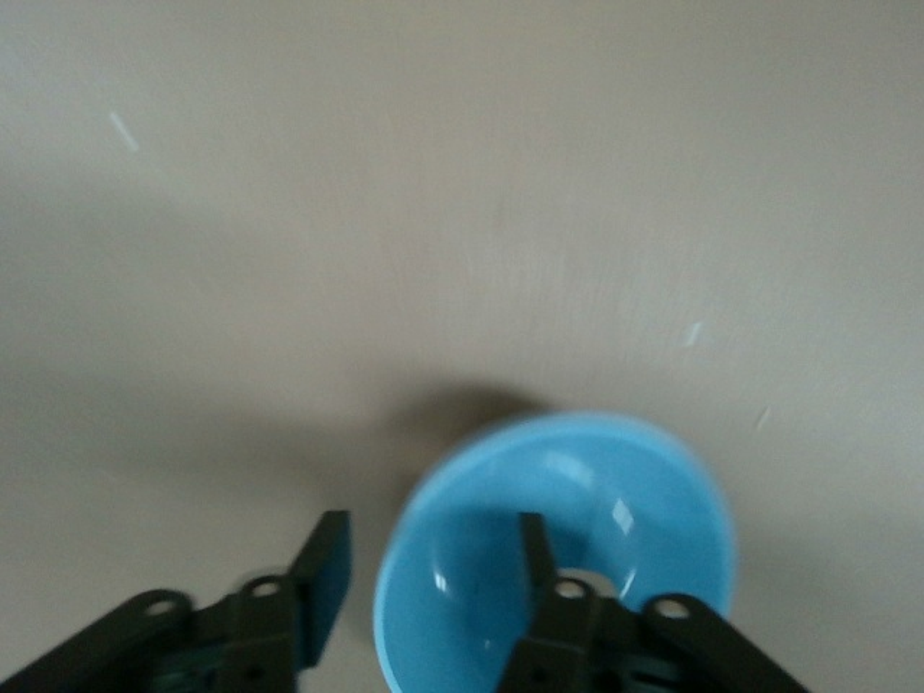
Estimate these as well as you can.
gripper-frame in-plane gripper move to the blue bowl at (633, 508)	Right: 70 millimeters; up: 3 millimeters
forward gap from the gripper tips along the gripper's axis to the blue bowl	37 millimeters
